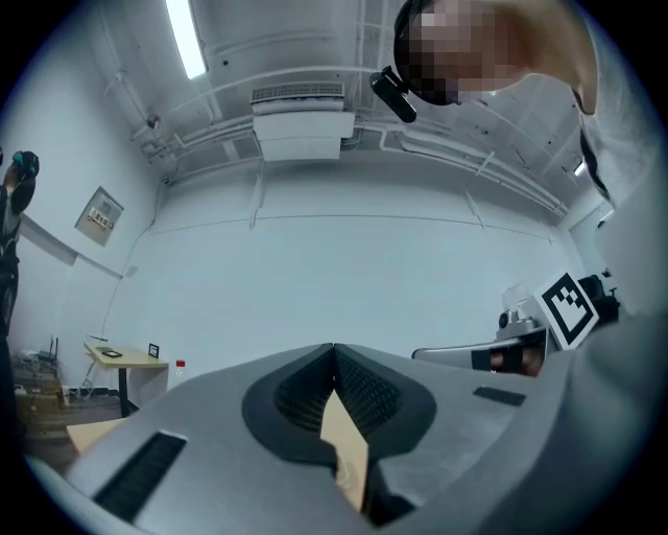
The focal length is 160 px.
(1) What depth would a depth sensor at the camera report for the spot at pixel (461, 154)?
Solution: 4.4 ft
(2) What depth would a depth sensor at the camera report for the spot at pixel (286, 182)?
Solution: 5.7 ft
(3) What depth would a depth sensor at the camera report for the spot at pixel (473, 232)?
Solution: 4.9 ft
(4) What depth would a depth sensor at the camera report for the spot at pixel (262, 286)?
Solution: 3.9 ft
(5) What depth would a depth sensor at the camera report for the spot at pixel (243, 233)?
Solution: 4.6 ft
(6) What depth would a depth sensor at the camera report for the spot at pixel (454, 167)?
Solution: 6.8 ft
